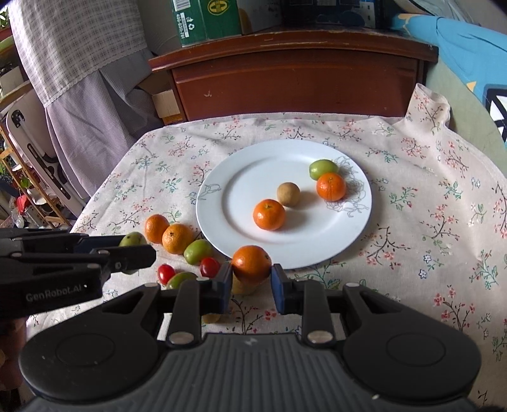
Edge to edge, how wide is the brown fruit at (x=287, y=194)? No need to be exact.
Answer: Approx. 3 centimetres.
What's the range from the camera to the orange? No need to be exact.
Answer: Approx. 14 centimetres.
Measure how far the orange at (x=251, y=263) and the brown wooden cabinet at (x=298, y=82) are from each other. No need to be exact.
Answer: Approx. 33 centimetres.
Please give distance of the green fruit at (x=323, y=168) from the floral tablecloth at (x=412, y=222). No need to be exact.
Answer: Approx. 12 centimetres.
How much distance separates the camera from the brown wooden cabinet? No need to be exact.
Answer: Approx. 34 centimetres.
